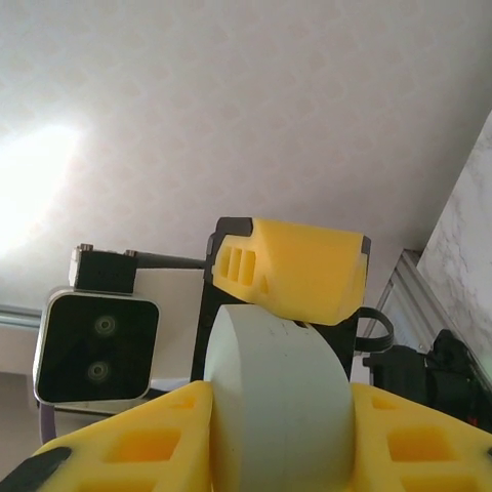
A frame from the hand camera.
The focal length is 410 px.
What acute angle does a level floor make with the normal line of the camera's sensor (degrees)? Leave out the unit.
6
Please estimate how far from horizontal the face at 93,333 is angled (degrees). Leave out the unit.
70
